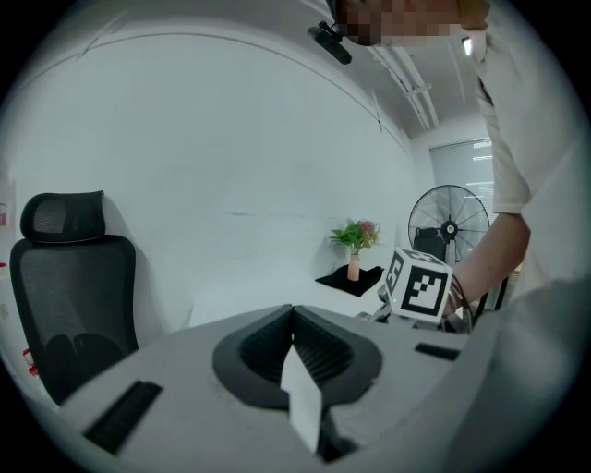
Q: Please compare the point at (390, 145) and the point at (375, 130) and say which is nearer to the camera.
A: Should be the point at (375, 130).
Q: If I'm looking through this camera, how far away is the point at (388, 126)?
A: 1.278m.
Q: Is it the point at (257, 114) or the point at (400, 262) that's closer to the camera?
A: The nearer one is the point at (400, 262).
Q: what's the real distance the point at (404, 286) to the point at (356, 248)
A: About 0.584m.
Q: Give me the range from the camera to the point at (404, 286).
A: Estimated at 0.126m.
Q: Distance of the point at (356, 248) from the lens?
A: 0.677m, roughly.
